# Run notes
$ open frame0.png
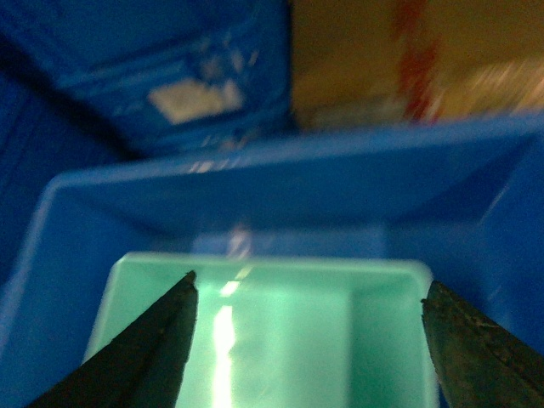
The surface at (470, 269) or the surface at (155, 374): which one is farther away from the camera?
The surface at (470, 269)
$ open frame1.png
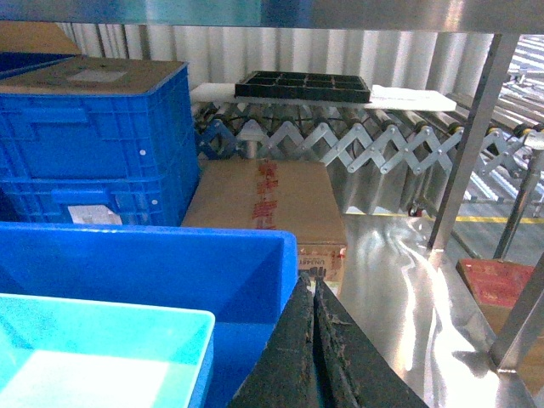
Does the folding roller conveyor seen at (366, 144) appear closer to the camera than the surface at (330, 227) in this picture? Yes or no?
No
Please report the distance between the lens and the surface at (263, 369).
~6.6cm
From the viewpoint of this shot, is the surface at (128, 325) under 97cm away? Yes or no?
Yes
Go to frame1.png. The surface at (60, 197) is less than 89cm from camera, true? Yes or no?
Yes
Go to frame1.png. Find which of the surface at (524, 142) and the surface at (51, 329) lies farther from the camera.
The surface at (524, 142)
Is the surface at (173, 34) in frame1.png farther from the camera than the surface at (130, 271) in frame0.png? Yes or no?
Yes
